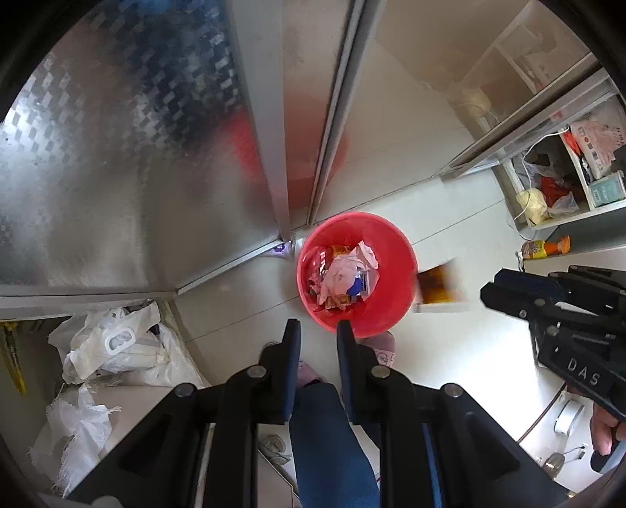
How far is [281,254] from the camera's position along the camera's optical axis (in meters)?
0.592

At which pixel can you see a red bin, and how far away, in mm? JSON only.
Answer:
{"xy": [391, 313], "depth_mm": 415}

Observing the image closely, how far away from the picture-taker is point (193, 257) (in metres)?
0.355

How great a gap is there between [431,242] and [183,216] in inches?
25.37

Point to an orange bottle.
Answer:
(546, 248)

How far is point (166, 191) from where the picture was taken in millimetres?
153

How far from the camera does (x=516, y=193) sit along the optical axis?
63.9 centimetres

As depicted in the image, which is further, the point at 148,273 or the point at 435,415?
the point at 148,273

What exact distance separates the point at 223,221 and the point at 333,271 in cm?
31.6

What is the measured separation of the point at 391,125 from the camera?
21.9 cm

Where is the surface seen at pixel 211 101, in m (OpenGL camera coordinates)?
(-0.054, 0.083, -0.094)

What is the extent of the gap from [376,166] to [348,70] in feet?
0.807

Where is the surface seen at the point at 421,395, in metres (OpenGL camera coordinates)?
(0.035, -0.044, -0.065)

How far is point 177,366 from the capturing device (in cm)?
43.8

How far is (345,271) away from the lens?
546 millimetres

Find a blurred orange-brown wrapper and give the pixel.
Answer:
(438,287)

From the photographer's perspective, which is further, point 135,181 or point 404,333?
point 404,333

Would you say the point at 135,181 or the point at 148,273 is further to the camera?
the point at 148,273

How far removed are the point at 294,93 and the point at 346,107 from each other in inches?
2.19

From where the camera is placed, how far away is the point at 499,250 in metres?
0.681
